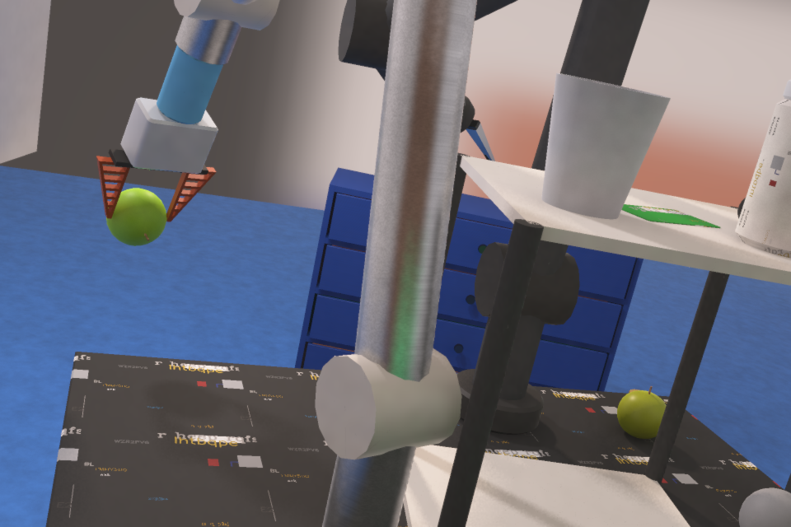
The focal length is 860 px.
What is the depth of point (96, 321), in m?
3.081
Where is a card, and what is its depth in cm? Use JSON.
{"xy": [666, 216], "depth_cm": 72.2}
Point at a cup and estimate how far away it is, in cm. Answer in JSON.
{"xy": [597, 144], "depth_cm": 62.5}
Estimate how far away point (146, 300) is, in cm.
337.9
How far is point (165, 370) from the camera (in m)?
0.983
